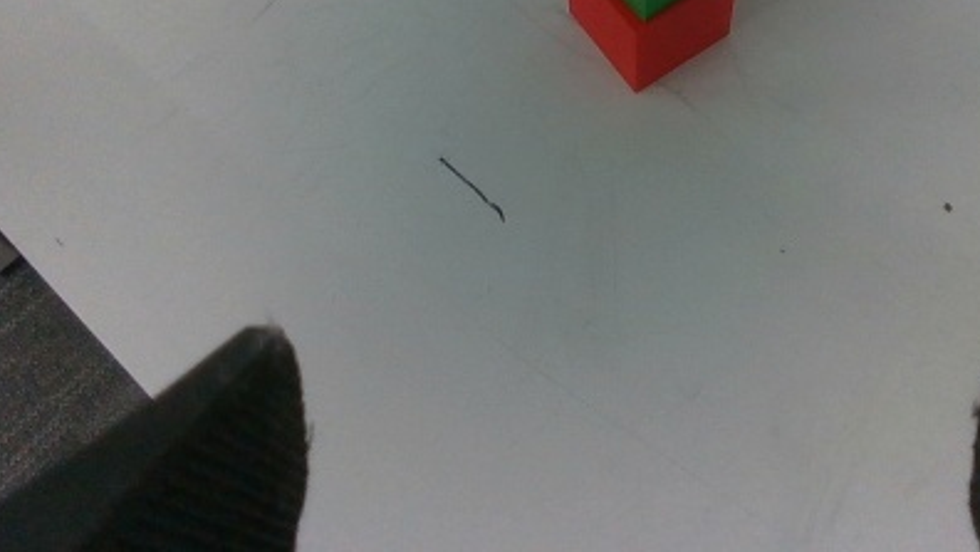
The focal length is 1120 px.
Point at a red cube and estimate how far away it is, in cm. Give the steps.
Position in the image: (644, 45)
Endpoints: (573, 13), (725, 34)
Apparent size = √((725 − 573)² + (34 − 13)²) = 153 px
Real size ≈ 6.4 cm
Depth = focal length × real size / apparent size = 1120 × 6.4 / 153 = 46.8 cm
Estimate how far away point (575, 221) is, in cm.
44.0
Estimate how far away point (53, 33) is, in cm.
48.9
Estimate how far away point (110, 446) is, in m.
0.089
